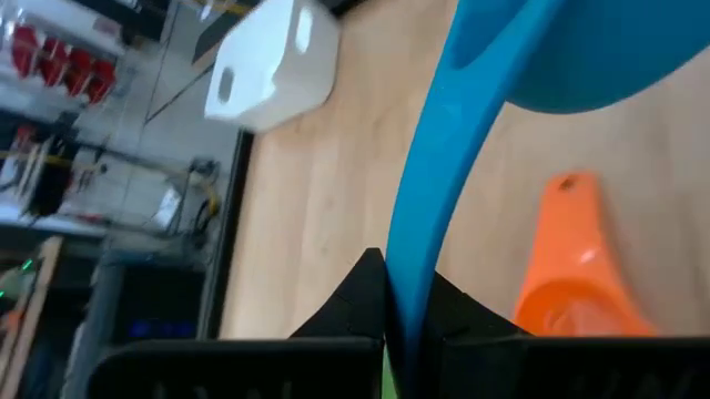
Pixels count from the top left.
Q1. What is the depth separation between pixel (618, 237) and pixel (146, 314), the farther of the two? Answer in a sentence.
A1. It's 1.94 m deeper.

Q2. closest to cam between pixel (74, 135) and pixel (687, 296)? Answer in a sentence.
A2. The closer one is pixel (687, 296).

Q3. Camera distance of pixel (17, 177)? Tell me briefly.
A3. Close to 2.13 m.

